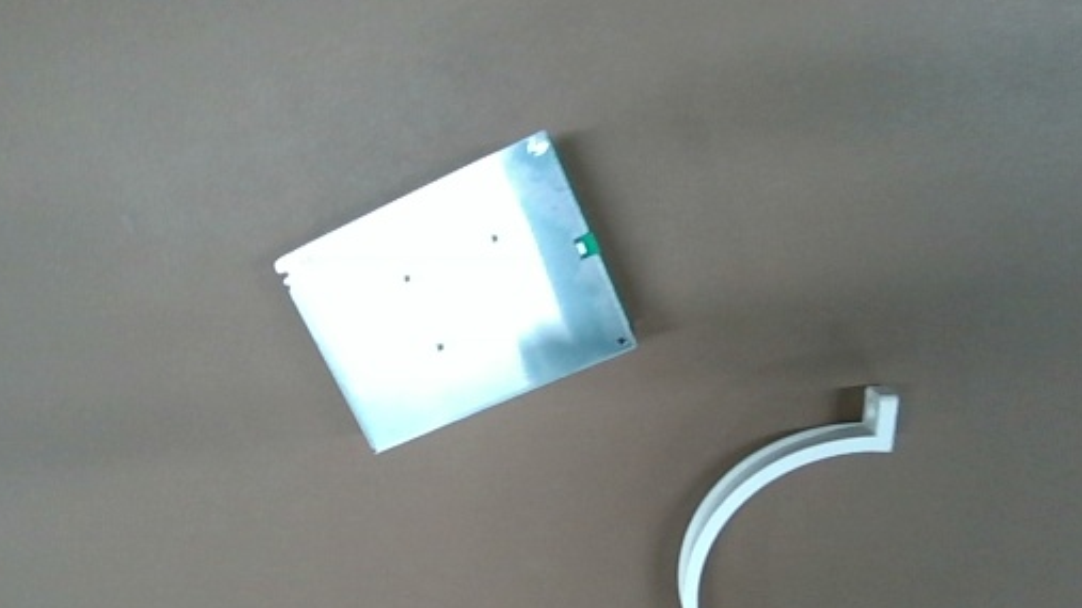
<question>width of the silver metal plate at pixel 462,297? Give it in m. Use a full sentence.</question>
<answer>The true width of the silver metal plate at pixel 462,297 is 0.129 m.</answer>
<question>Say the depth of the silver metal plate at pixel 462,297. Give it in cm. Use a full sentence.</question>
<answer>The estimated depth of the silver metal plate at pixel 462,297 from the camera is 35.5 cm.</answer>
